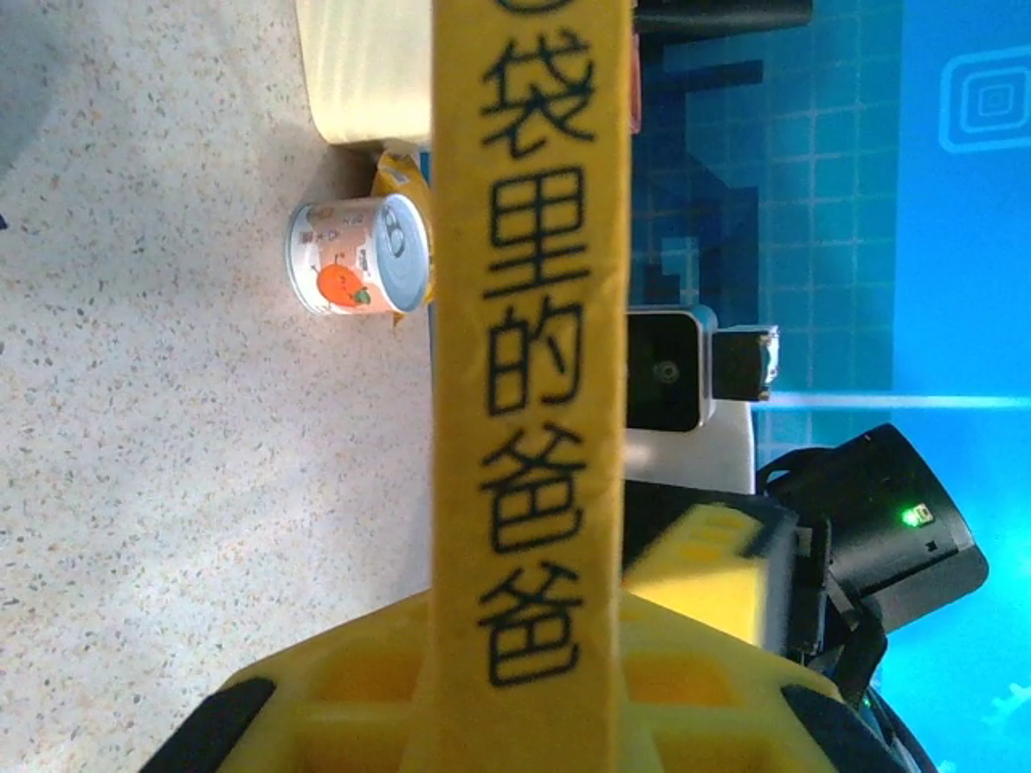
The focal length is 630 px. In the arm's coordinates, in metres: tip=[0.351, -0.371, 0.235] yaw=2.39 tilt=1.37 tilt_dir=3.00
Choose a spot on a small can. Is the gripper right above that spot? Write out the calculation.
Small can: pixel (356, 258)
Where the gripper would land: left of the image
Error right in the image ≈ 0.228 m
Error up in the image ≈ 0.143 m
Image right, in the arm's axes = (cos(yaw), sin(yaw)) = (cos(2.39), sin(2.39)) = (-0.731, 0.683)
Image up, in the arm's axes = (-sin(yaw), cos(yaw)) = (-0.683, -0.731)
Move = error right * image right + error up * image up = 0.228 * (-0.731, 0.683) + 0.143 * (-0.683, -0.731) = (-0.264, 0.051) m
Goal = tip + move = (0.351, -0.371) + (-0.264, 0.051) = (0.087, -0.320) m
Length of the move = sqrt((-0.264)^2 + 0.051^2) = 0.269 m
Lined up (within 0.02 m)? 0.269 >= 0.02, so no
